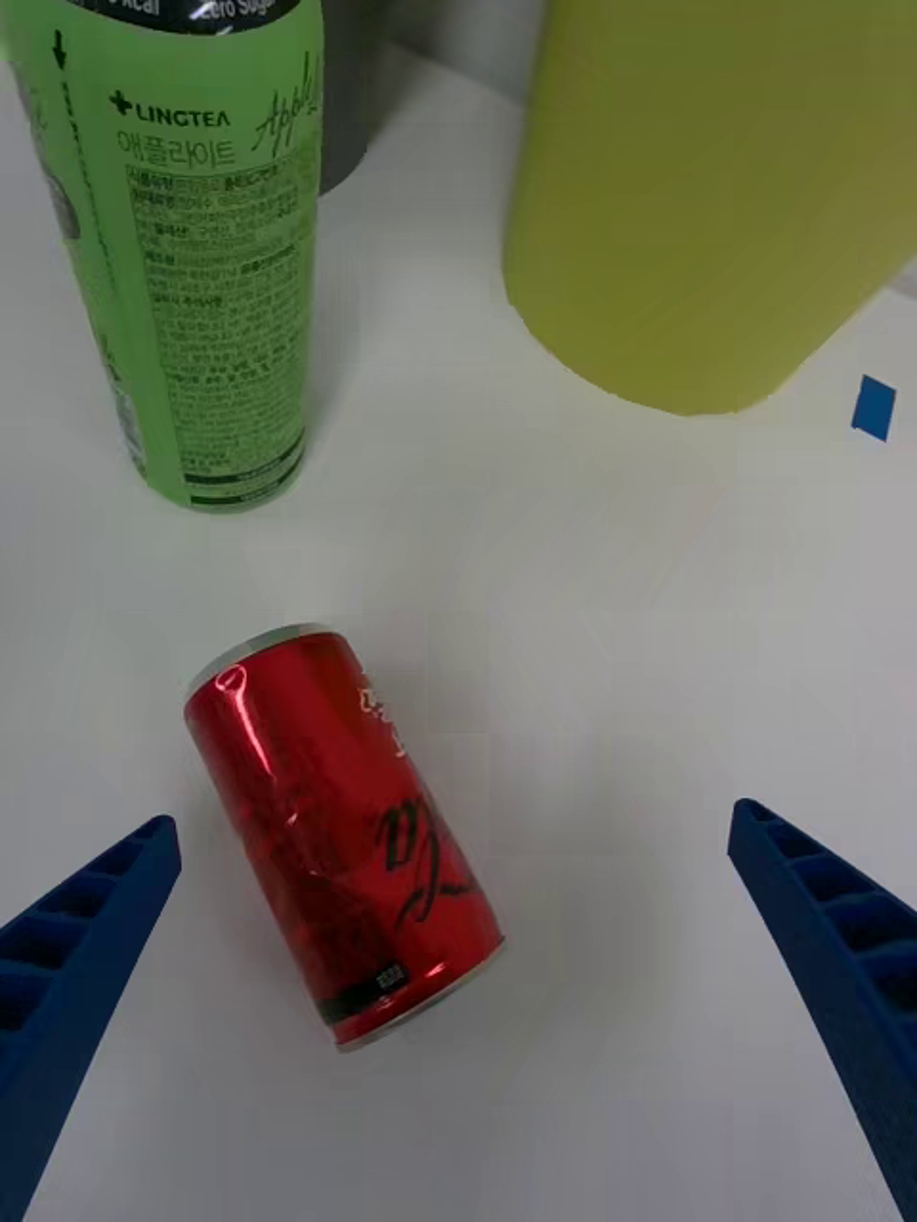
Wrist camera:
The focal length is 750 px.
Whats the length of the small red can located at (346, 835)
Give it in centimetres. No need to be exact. 10 cm
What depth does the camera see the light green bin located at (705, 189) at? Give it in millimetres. 244 mm
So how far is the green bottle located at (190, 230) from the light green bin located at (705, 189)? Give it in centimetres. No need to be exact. 17 cm
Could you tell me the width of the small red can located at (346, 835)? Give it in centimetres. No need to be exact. 5 cm
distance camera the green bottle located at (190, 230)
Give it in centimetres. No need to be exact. 16 cm
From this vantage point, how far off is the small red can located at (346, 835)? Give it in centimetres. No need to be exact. 19 cm
